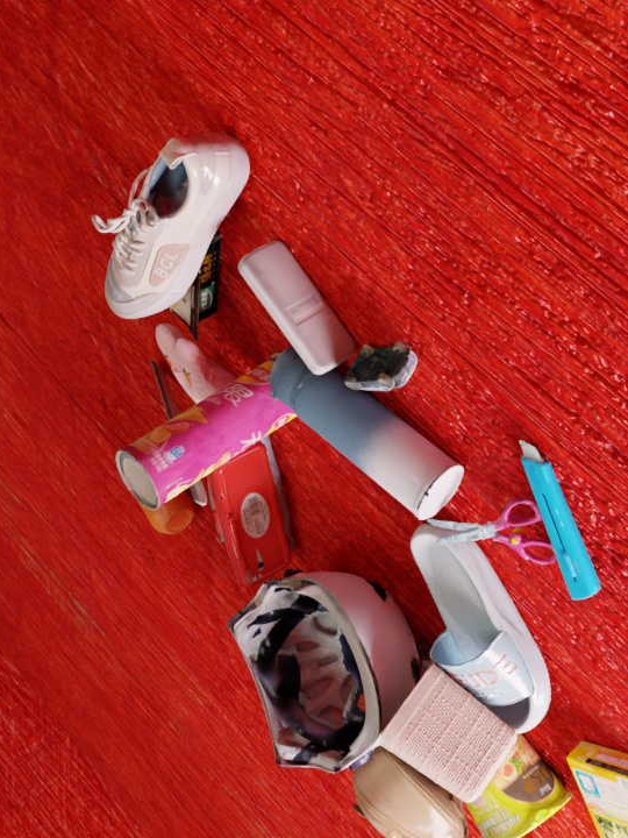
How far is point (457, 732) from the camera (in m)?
1.034
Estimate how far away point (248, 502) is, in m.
1.246
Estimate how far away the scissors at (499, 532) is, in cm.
98.4
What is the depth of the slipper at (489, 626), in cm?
107.1
